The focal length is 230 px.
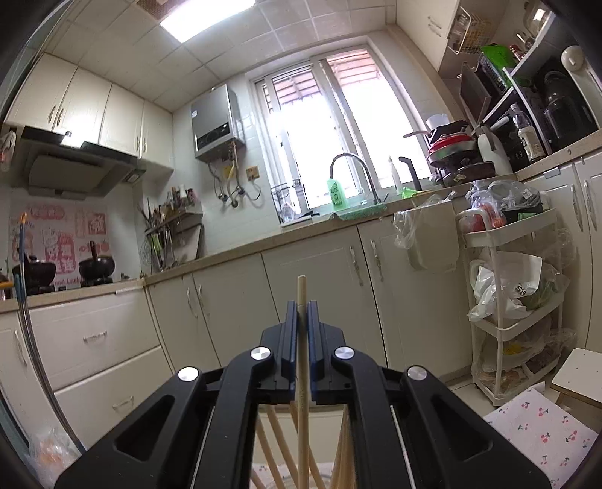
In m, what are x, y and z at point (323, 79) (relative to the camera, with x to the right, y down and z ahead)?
(0.159, -1.375, 1.459)

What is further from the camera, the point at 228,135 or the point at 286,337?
the point at 228,135

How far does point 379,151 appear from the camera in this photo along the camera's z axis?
1.387 m

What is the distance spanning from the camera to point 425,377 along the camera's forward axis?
0.063 m

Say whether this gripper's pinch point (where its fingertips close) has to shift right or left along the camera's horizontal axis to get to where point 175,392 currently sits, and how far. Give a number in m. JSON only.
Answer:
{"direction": "left", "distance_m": 0.041}

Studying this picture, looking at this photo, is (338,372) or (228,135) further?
(228,135)

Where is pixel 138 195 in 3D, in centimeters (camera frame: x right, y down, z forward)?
(-140.1, -48.4, 156.7)

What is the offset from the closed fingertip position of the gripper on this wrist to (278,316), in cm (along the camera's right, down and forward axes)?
(-9.8, 21.5, 75.0)

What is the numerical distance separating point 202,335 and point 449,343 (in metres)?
1.073

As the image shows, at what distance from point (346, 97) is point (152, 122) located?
1.598 meters

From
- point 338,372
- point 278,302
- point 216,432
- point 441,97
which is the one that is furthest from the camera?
point 441,97

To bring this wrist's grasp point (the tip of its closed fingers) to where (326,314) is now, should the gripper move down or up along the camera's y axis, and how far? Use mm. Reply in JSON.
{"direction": "down", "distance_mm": 194}

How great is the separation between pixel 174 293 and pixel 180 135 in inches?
57.24

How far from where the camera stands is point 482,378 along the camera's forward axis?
54.2 cm

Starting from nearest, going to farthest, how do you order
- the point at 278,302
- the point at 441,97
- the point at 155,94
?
the point at 278,302 → the point at 441,97 → the point at 155,94

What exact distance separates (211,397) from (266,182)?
1.506 m

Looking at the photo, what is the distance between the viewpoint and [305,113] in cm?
153.7

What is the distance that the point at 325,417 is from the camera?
31.68 inches

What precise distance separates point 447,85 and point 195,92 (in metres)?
2.047

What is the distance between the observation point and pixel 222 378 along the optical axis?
66 mm

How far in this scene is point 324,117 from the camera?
1.503m

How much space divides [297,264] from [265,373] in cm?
77.6

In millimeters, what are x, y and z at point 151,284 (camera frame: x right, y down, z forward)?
(-825, 176, 1057)

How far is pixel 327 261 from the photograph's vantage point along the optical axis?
0.822m

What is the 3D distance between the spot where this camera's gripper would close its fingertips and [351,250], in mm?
691

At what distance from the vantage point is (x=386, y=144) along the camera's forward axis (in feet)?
4.505
